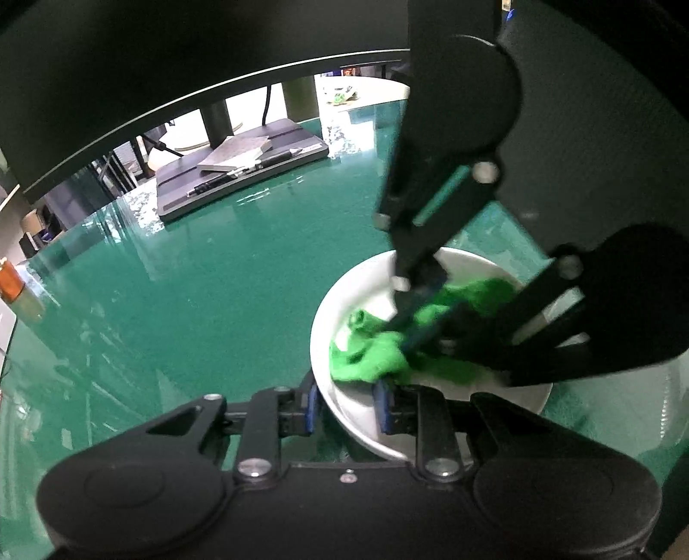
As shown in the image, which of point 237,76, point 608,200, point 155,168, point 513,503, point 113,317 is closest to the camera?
point 513,503

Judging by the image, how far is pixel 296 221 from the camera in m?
0.28

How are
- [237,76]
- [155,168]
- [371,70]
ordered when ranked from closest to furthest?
[237,76] → [155,168] → [371,70]

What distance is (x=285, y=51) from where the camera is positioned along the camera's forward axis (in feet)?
0.91

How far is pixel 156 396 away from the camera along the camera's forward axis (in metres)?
0.18

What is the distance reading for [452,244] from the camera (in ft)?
0.82

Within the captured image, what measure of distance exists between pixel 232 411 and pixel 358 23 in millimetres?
421

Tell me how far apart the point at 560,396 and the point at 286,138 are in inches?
16.54

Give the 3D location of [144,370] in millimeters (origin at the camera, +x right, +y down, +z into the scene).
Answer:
(-149, 53, 193)

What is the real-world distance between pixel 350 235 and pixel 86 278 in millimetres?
299

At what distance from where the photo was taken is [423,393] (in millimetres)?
101

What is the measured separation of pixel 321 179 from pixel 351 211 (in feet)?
0.24

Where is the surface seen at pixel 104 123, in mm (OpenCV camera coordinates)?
(-260, -185, 227)

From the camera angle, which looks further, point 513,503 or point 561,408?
point 561,408

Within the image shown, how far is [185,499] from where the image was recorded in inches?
1.75

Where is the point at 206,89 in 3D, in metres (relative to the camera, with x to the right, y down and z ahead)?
(-0.155, -0.226, 0.269)

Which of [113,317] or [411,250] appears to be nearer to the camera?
[411,250]

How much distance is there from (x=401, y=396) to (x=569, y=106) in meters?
0.12

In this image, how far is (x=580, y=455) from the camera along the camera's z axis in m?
0.05

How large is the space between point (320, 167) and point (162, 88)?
0.21 meters

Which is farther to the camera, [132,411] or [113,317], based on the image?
[113,317]

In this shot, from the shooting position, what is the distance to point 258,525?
0.140 ft

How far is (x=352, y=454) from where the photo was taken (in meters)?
0.15
